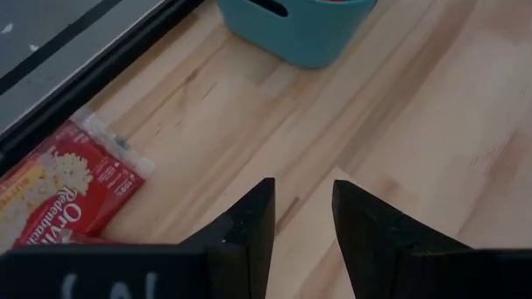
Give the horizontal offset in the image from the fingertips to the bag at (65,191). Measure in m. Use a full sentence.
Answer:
The left-right offset of the bag at (65,191) with respect to the end effector is 0.213 metres to the left.
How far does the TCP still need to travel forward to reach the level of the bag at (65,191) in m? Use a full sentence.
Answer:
The approach depth from the fingertips to the bag at (65,191) is about 0.133 metres.
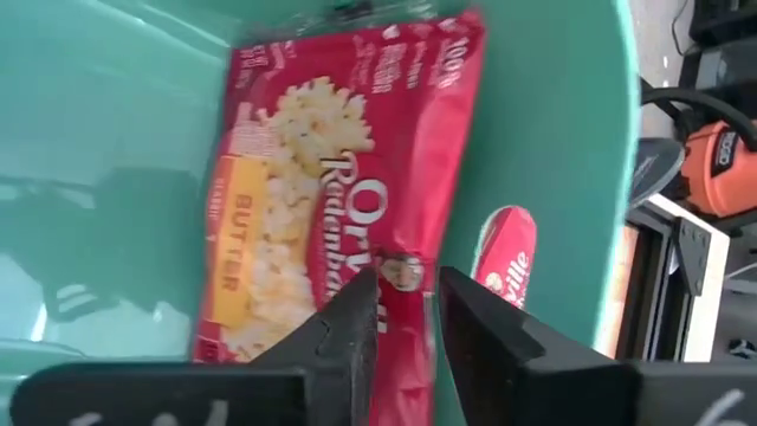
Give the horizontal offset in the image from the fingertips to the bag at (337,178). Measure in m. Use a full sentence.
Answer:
The left-right offset of the bag at (337,178) with respect to the end effector is 0.023 metres to the left.
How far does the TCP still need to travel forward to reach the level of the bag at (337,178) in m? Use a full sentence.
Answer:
The approach depth from the fingertips to the bag at (337,178) is about 0.024 metres.
